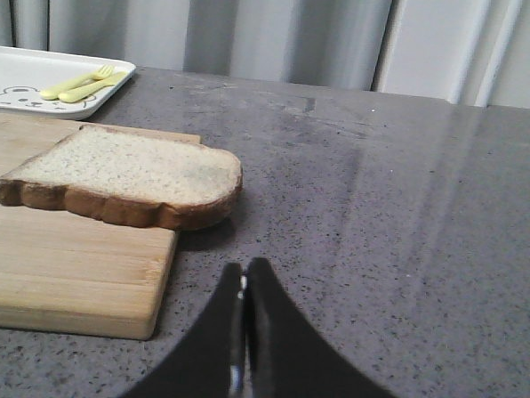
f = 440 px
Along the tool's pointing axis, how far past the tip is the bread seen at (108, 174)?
168 mm
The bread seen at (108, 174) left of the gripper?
yes
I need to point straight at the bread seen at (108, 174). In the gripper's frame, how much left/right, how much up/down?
left by 92 mm; down by 30 mm
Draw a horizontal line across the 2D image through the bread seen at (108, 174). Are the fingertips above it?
no
